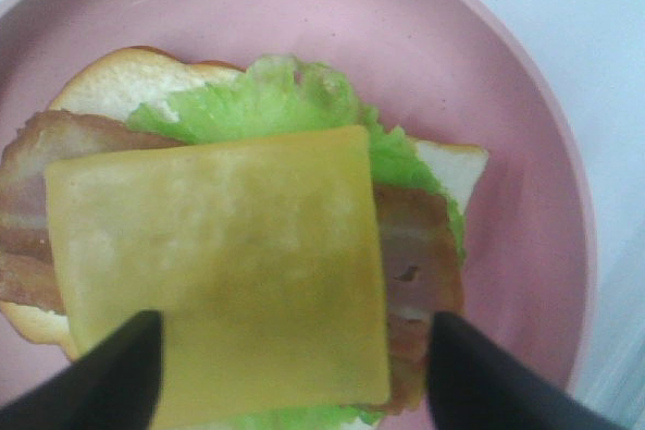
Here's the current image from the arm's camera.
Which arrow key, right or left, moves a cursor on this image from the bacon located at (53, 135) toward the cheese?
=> right
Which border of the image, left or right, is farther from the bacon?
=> right
